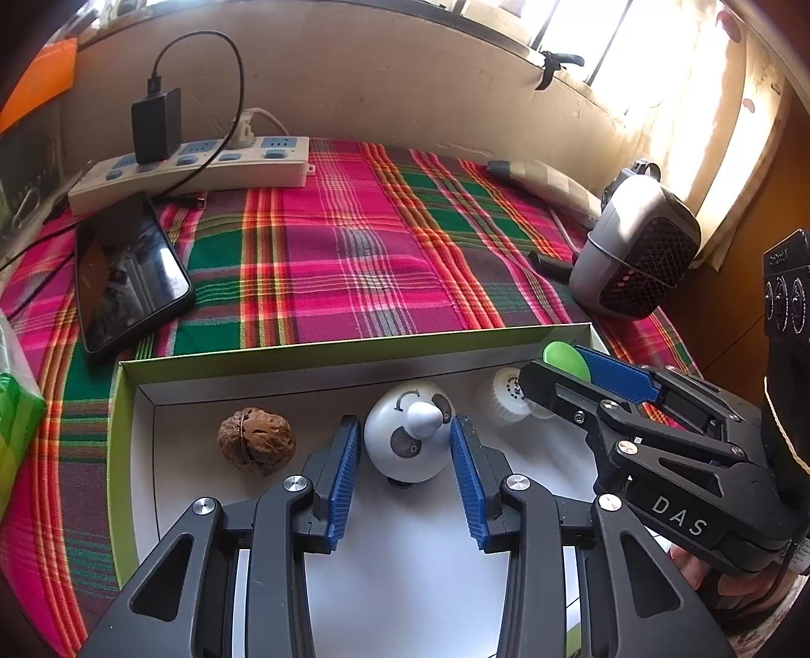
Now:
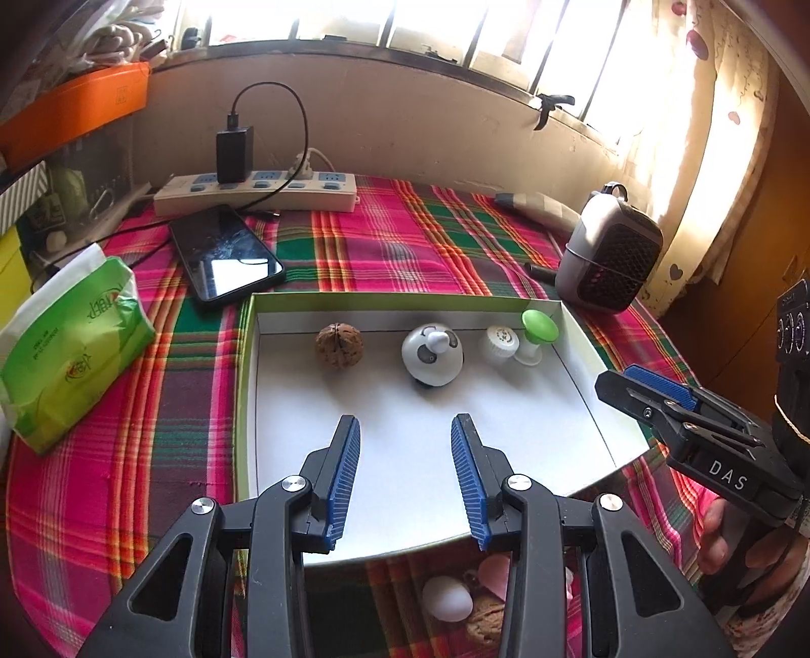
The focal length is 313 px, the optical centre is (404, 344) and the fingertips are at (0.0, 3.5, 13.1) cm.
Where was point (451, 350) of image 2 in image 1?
[442, 428]
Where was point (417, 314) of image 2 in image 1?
[389, 364]
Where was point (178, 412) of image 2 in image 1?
[79, 523]
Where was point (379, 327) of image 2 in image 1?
[328, 384]
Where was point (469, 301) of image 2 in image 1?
[465, 339]
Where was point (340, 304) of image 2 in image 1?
[263, 363]
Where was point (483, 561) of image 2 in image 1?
out of view
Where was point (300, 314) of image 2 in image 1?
[201, 381]
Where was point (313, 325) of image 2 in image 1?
[227, 390]
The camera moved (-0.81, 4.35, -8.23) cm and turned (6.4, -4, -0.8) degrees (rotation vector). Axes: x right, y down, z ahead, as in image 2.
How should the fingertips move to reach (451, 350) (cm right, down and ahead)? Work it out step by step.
Match in image 1: (442, 428)
Lens distortion: small
Corrected for the turn = (442, 428) rotated by (-6.4, 4, 0.8) degrees = (465, 469)
Disparity in y = 469 - 350 = 119 px
Pixels from centre = 469 - 344 = 125 px
Depth = (focal length · move down - pixels from centre · move ahead) / disparity = (313 · 4.35 - 125 · (-8.23)) / 119 = (1361.55 - (-1028.75)) / 119 = 2390.3 / 119 = 20.1 cm
Right of the camera = (x - centre x) · depth / focal length = (451 - 404) · 20.1 / 313 = 3.0 cm
Down from the camera = (y - centre y) · depth / focal length = (350 - 344) · 20.1 / 313 = 0.4 cm
From the fingertips = (right, down, depth) - fingertips = (3.0, 0.4, 20.1) - (0.0, 3.5, 13.1) = (3.0, -3.1, 7.0) cm
Between the fingers? no
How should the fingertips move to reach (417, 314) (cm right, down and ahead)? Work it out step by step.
Match in image 1: (389, 364)
Lens distortion: small
Corrected for the turn = (389, 364) rotated by (-6.4, 4, 0.8) degrees = (410, 399)
Disparity in y = 399 - 314 = 85 px
Pixels from centre = 399 - 344 = 55 px
Depth = (focal length · move down - pixels from centre · move ahead) / disparity = (313 · 4.35 - 55 · (-8.23)) / 85 = (1361.55 - (-452.65)) / 85 = 1814.2 / 85 = 21.3 cm
Right of the camera = (x - centre x) · depth / focal length = (417 - 404) · 21.3 / 313 = 0.9 cm
Down from the camera = (y - centre y) · depth / focal length = (314 - 344) · 21.3 / 313 = -2.0 cm
From the fingertips = (right, down, depth) - fingertips = (0.9, -2.0, 21.3) - (0.0, 3.5, 13.1) = (0.9, -5.5, 8.2) cm
Between the fingers? no
